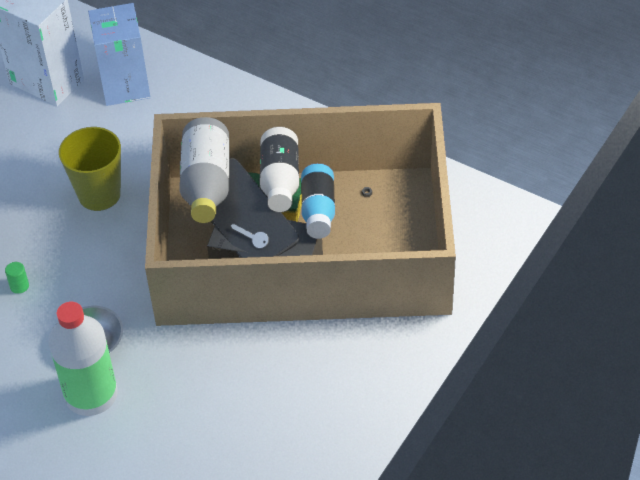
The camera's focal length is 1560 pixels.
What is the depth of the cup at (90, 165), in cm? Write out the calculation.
Real span ≈ 11.1 cm
Edge pixels: (90, 127), (90, 209)
Apparent span = 209 − 127 = 82 px
Distance = focal length × real span / apparent span = 1560 × 11.1 / 82 = 211.2 cm
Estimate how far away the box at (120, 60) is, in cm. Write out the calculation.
Real span ≈ 13.9 cm
Edge pixels: (111, 7), (128, 101)
Apparent span = √((128 − 111)² + (101 − 7)²) = 96 px
Distance = focal length × real span / apparent span = 1560 × 13.9 / 96 = 225.9 cm
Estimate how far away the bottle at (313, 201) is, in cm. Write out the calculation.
Real span ≈ 4.2 cm
Edge pixels: (301, 201), (334, 201)
Apparent span = 334 − 301 = 33 px
Distance = focal length × real span / apparent span = 1560 × 4.2 / 33 = 198.5 cm
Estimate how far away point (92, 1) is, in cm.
367.0
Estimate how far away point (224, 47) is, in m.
3.56
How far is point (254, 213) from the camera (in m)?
1.99
